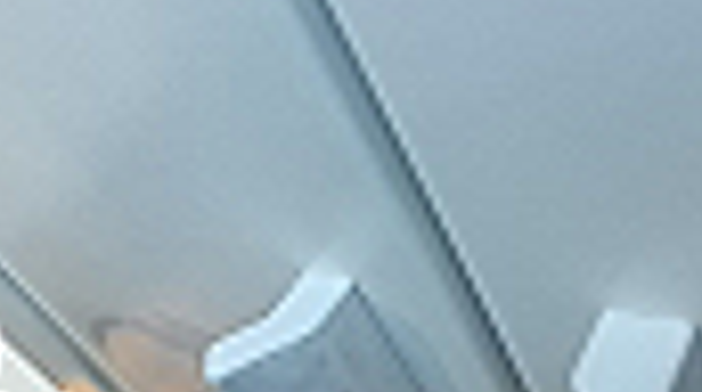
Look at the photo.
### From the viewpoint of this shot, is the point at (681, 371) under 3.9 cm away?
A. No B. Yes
A. No

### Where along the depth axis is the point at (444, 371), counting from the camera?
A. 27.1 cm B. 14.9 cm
B. 14.9 cm

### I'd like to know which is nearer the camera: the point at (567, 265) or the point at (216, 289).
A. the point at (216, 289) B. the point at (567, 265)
B. the point at (567, 265)

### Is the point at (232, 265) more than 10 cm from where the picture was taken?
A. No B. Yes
B. Yes

